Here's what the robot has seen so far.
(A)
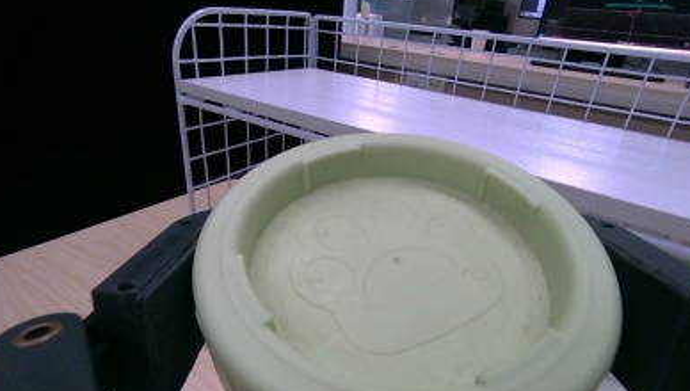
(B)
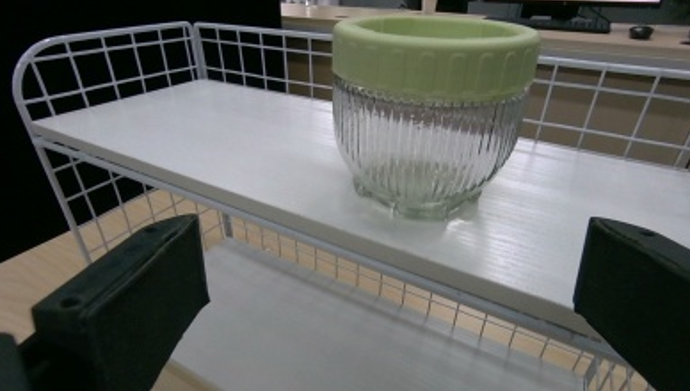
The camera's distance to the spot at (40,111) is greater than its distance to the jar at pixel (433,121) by six hundred seventeen millimetres.
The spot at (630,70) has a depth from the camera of two hundred eight millimetres.
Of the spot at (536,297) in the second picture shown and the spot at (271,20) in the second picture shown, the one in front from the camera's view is the spot at (536,297) in the second picture shown.
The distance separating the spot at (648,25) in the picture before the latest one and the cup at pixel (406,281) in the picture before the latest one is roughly one thousand eight hundred twenty-three millimetres.
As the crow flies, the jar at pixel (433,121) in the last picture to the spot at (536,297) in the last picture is sixty-eight millimetres.
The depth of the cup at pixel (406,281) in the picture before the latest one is seventy-six millimetres.
